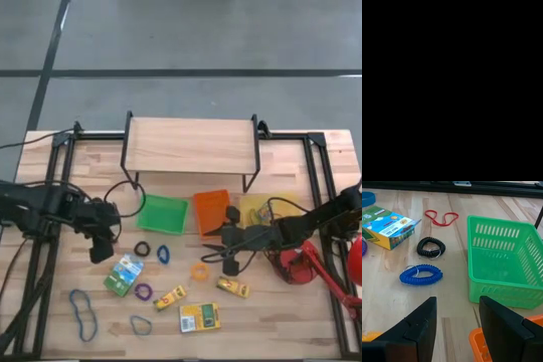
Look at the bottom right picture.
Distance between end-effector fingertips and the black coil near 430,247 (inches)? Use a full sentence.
From the fingertips, the distance to the black coil near 430,247 comes to 8.6 in.
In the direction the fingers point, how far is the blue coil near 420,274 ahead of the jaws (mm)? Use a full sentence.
To be level with the blue coil near 420,274, the gripper must still advance 151 mm.
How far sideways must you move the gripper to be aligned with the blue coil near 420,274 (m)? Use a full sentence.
Lining my fingers up with the blue coil near 420,274 takes a sideways move of 0.049 m to the left.
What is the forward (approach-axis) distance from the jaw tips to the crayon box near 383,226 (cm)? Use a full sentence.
The crayon box near 383,226 lies ahead of the gripper tips, along the gripper axis, by 21.4 cm.
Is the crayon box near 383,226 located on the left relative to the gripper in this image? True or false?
true
